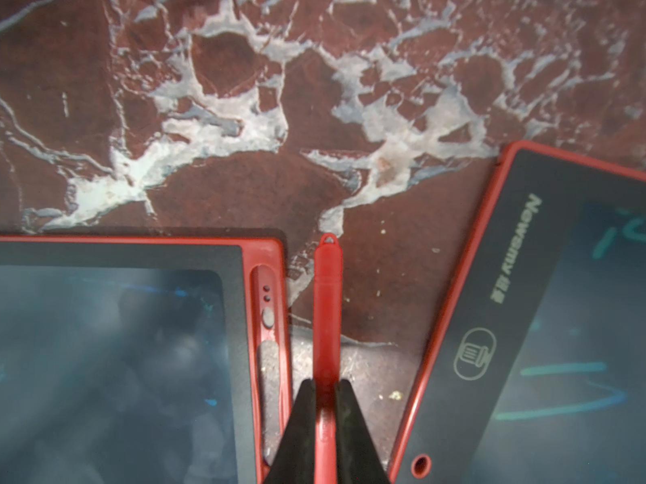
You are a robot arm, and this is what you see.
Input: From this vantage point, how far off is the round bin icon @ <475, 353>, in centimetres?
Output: 10.4
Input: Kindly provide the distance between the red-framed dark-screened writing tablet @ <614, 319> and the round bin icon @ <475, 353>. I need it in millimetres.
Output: 49
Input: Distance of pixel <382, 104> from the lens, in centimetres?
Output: 9.4
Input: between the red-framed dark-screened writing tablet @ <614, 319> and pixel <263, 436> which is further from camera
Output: pixel <263, 436>
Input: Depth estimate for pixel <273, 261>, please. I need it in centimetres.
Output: 10.5
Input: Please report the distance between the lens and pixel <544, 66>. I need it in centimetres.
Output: 8.7
